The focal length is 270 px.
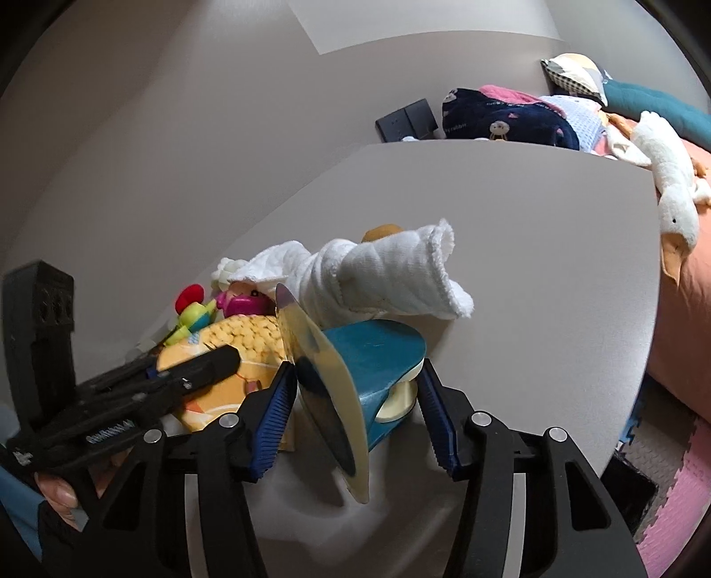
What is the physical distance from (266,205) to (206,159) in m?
0.14

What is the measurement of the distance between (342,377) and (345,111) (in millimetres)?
522

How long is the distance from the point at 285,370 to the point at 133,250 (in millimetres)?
400

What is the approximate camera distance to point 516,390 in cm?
10.8

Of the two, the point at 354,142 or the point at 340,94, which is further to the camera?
the point at 354,142

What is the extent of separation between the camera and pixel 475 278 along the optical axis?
164mm

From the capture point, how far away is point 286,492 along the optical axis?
0.12m

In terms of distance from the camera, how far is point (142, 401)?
0.09m

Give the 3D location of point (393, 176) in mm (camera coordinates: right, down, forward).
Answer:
(49, -158, 325)

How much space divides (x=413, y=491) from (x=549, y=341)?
0.10 meters

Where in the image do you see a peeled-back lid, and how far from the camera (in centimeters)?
(325,391), 8.8 centimeters

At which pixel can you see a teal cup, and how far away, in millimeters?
(378, 355), 115 millimeters

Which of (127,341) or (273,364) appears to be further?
(127,341)

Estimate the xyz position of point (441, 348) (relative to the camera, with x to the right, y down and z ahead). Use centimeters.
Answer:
(4.7, 2.7, 14.3)

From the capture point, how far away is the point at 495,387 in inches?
4.52

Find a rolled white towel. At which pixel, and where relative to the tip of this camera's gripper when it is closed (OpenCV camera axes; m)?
(382,276), offset (0.010, -0.046, -0.020)

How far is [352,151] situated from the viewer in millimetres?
484

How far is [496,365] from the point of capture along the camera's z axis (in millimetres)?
122

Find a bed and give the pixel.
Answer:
(684,312)

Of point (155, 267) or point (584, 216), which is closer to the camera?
point (584, 216)

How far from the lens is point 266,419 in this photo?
8.1 centimetres
